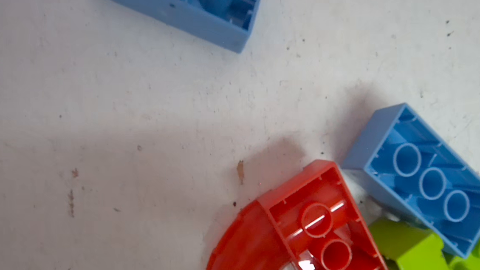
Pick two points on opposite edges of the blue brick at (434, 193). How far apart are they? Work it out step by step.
Real span ~ 6.7 cm
Endpoints: (365, 127), (479, 236)
Apparent span = sqrt((479 - 365)**2 + (236 - 127)**2) = 158 px
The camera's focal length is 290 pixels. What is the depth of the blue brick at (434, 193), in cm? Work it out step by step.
Depth = focal length * real span / apparent span = 290 * 6.7 / 158 = 12.3 cm
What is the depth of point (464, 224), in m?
0.130
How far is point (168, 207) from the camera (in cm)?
12.1
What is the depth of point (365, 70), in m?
0.137
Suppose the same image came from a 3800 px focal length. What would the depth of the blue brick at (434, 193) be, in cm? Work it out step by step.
Depth = focal length * real span / apparent span = 3800 * 6.7 / 158 = 161.1 cm
